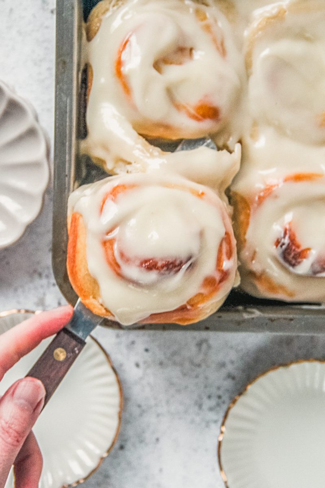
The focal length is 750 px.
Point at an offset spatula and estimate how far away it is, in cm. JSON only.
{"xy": [79, 325], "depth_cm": 41.6}
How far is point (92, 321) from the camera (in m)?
0.41
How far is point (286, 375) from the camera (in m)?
0.49
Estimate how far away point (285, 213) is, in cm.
41.0
